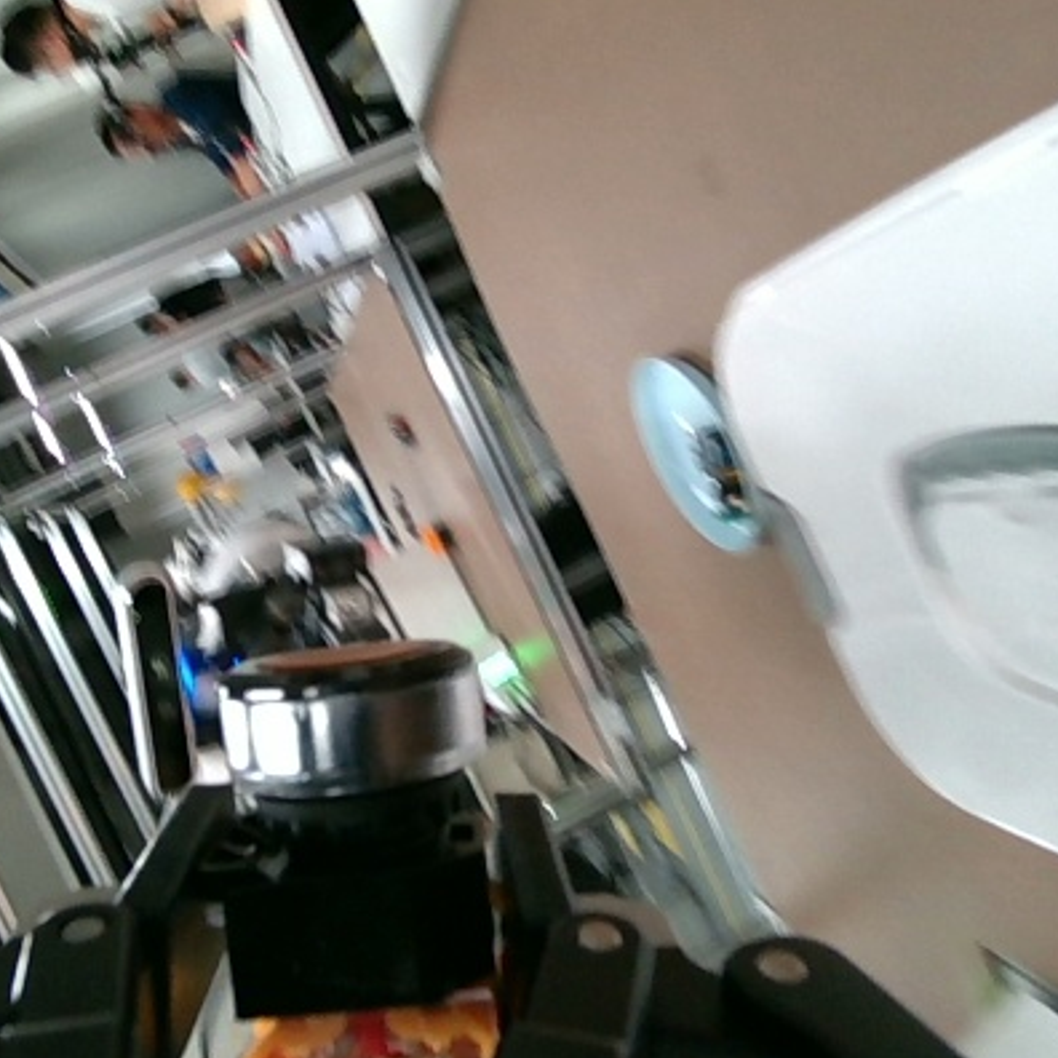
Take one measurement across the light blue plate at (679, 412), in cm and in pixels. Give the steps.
True span ~ 18.0 cm
Edges: (659, 359), (725, 549)
Apparent span = sqrt((725 - 659)**2 + (549 - 359)**2) = 201 px
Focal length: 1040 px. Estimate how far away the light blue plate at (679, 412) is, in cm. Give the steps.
Depth = focal length * true span / apparent span = 1040 * 18.0 / 201 = 93.1 cm
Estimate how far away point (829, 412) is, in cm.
38.6
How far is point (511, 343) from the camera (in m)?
1.38
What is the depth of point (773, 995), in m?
0.10
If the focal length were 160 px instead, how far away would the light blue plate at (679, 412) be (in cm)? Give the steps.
Depth = focal length * true span / apparent span = 160 * 18.0 / 201 = 14.3 cm
